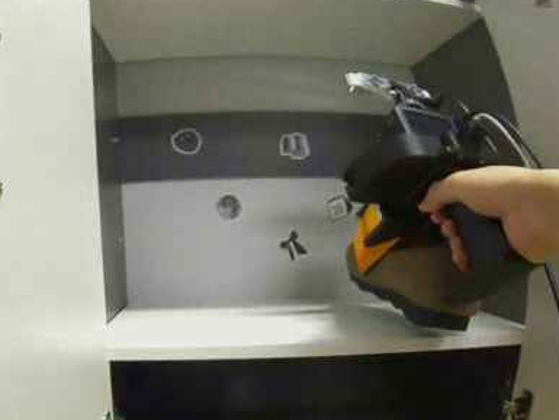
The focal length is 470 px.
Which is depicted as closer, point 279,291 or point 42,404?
point 42,404

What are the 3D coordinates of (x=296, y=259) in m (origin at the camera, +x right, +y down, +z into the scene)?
(0.027, 0.085, 0.719)

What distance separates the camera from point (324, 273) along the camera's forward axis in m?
0.72

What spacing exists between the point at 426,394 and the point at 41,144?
67.5 centimetres

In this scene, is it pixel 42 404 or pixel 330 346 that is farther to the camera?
pixel 330 346

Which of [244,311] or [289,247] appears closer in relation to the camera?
[244,311]

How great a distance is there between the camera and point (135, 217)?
683 mm

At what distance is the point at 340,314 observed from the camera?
23.11 inches

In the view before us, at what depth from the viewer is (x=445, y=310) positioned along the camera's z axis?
0.40 m

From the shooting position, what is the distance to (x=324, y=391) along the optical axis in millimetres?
684

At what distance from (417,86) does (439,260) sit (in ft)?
1.58

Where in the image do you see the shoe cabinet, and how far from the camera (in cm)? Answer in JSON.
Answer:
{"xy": [272, 16], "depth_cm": 58.8}

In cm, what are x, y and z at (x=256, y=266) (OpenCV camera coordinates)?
(-3.5, 9.8, 70.8)

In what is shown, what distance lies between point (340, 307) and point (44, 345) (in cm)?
46.6

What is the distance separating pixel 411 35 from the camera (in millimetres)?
643

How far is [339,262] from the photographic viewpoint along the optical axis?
0.73 m

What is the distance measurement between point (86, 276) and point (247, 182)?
39.8 cm

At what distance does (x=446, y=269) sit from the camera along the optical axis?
15.45 inches
